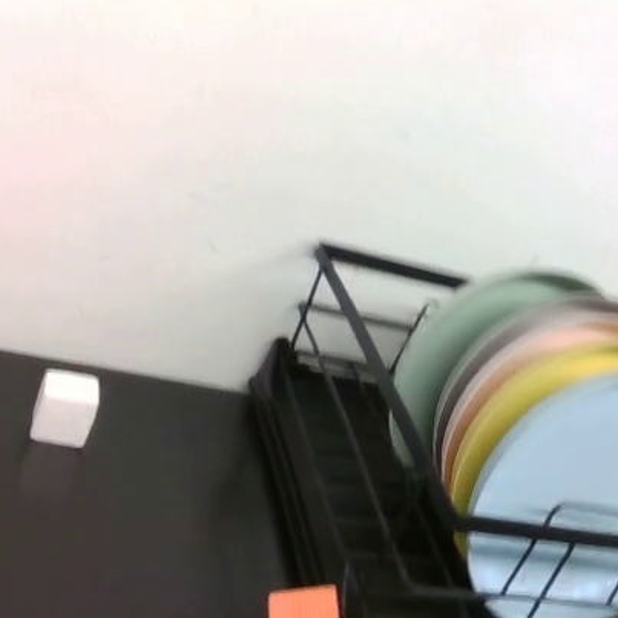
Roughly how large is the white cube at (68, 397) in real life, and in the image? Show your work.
Actual span ≈ 4.6 cm
Edge pixels: (59, 443), (73, 373)
Span in pixels = √((73 − 59)² + (443 − 373)²) = 71 px
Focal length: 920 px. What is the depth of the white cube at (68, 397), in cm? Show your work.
Distance = focal length × actual span ÷ span in pixels = 920 × 4.6 ÷ 71 = 59.6 cm
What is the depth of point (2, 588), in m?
0.487
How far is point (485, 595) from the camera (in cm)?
58.1
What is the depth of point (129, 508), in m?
0.578
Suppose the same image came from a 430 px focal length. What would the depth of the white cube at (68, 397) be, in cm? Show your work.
Distance = focal length × actual span ÷ span in pixels = 430 × 4.6 ÷ 71 = 27.9 cm
